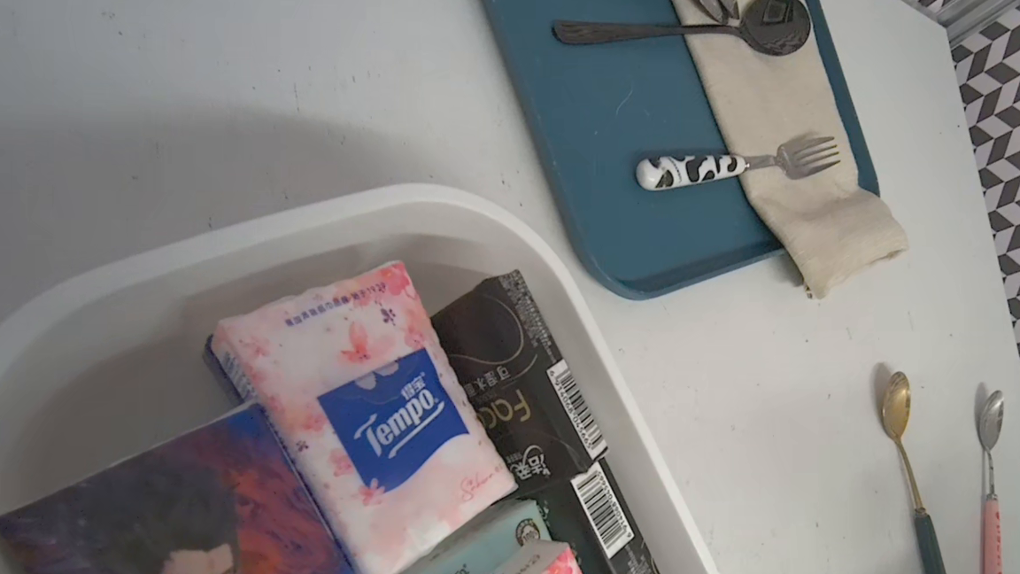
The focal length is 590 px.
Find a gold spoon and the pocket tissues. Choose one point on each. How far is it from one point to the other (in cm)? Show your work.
Gold spoon: at (920, 502), depth ≈ 43.3 cm
Pocket tissues: at (367, 411), depth ≈ 16.3 cm
Difference in the image plane ≈ 30.6 cm
Depth difference = 43.3 - 16.3 = 27.0 cm
Distance = sqrt(difference in the image plane^2 + depth difference^2) = sqrt(30.6^2 + 27.0^2) = 40.8 cm
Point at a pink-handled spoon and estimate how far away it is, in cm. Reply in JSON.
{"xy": [990, 502], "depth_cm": 51.0}
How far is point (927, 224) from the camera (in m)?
0.531
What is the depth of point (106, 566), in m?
0.128
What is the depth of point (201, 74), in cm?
20.5
